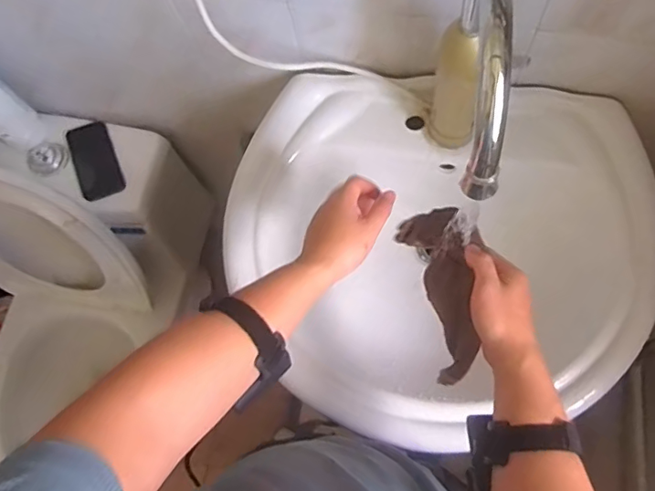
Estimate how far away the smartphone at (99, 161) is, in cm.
91.9
